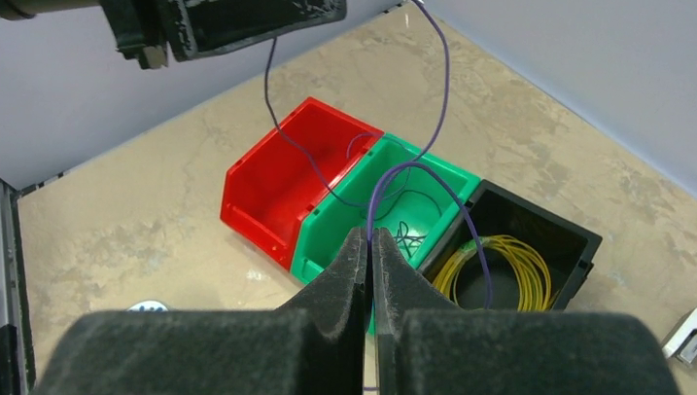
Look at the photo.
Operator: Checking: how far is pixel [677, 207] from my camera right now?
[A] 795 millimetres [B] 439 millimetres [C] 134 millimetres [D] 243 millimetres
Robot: [B]
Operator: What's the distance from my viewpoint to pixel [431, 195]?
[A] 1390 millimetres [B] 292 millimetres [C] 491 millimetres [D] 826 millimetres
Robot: [C]
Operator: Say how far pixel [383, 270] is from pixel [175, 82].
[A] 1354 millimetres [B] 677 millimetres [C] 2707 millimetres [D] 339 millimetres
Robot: [B]
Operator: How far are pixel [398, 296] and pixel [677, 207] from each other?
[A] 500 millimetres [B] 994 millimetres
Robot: [A]
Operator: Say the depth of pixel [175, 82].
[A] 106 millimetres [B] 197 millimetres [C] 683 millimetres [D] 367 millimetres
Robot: [C]
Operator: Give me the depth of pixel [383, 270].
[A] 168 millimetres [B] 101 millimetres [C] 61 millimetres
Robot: [B]
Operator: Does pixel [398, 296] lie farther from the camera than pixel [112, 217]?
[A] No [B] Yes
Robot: [A]
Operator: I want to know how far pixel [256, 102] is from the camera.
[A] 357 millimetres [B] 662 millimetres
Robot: [B]
